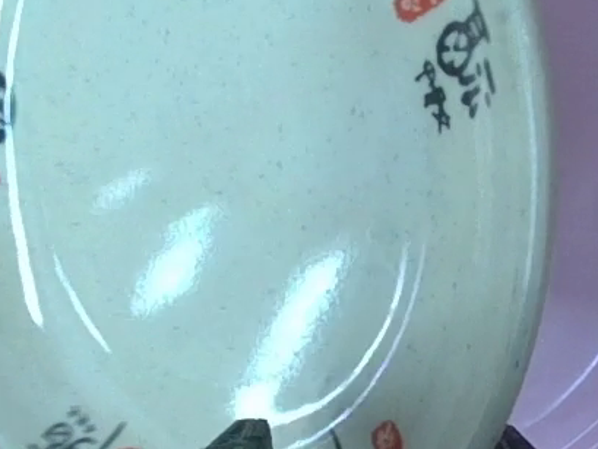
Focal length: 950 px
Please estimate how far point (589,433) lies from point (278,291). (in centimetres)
6.8
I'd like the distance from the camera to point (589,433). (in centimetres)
17.2
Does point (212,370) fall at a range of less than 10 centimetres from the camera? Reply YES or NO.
NO
